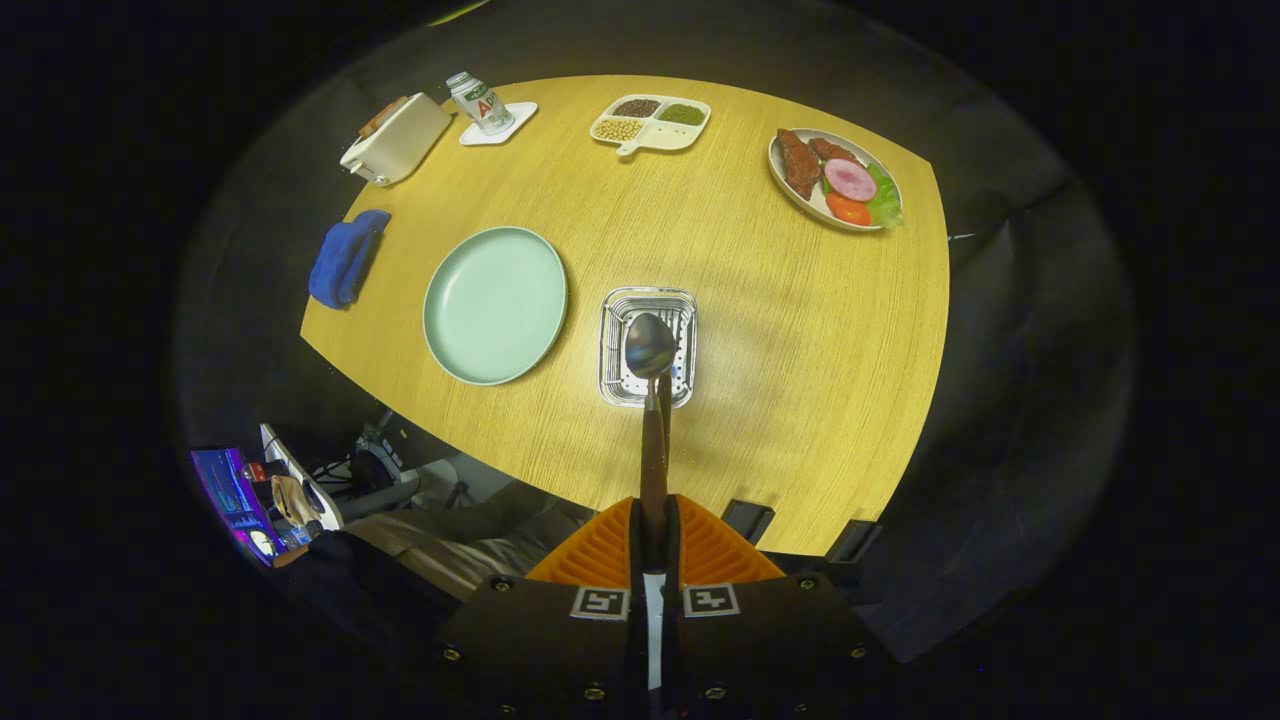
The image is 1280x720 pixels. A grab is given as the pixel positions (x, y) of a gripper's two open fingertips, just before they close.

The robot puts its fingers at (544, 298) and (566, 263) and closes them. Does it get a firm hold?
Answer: No

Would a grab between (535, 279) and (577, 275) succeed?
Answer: Yes

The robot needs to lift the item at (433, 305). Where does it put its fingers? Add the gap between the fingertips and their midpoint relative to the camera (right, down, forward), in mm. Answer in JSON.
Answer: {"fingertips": [[521, 286], [584, 282]], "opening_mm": 79, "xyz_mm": [-109, -117, 350]}

